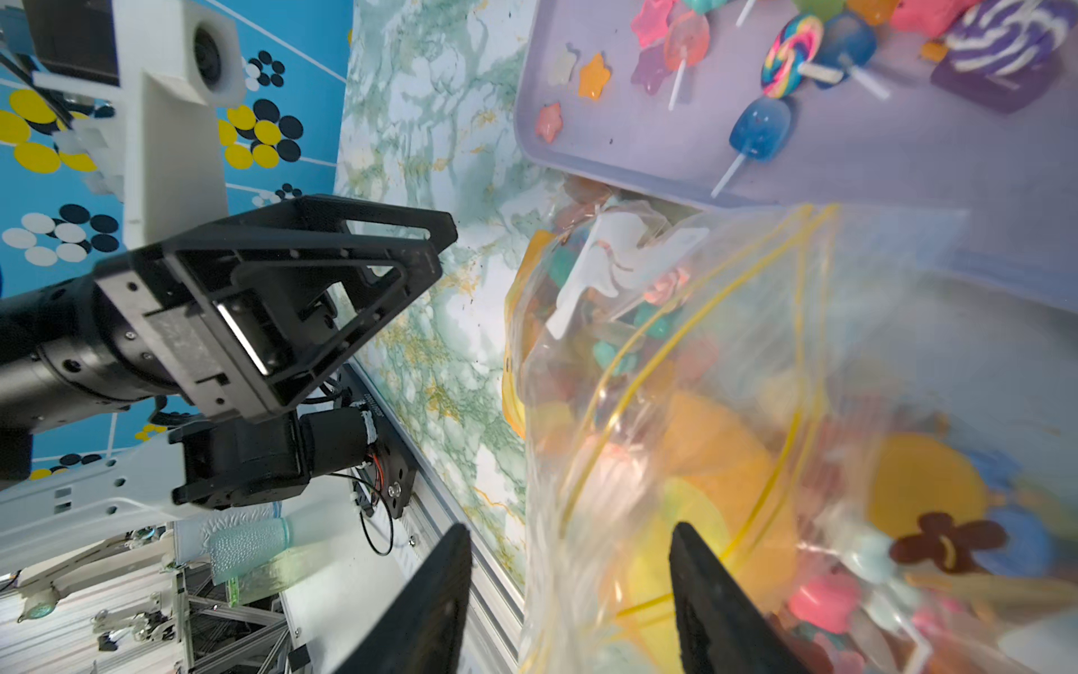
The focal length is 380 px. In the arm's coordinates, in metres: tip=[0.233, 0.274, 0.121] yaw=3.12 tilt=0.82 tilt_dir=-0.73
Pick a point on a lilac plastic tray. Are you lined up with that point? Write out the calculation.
Lilac plastic tray: pixel (922, 148)
Going straight down, the gripper lands at: (709, 448)
Error right in the picture ~ 0.077 m
Error up in the picture ~ 0.113 m
Picture right, in the arm's axes = (cos(yaw), sin(yaw)) = (cos(3.12), sin(3.12)) = (-1.000, 0.022)
Picture up, in the arm's axes = (-sin(yaw), cos(yaw)) = (-0.022, -1.000)
Move = error right * picture right + error up * picture up = 0.077 * (-1.000, 0.022) + 0.113 * (-0.022, -1.000) = (-0.079, -0.111) m
Target = tip + move = (0.233, 0.274) + (-0.079, -0.111) = (0.154, 0.163) m
Length of the move = sqrt((-0.079)**2 + (-0.111)**2) = 0.136 m
Lined up (within 0.02 m)? 0.136 >= 0.02, so no
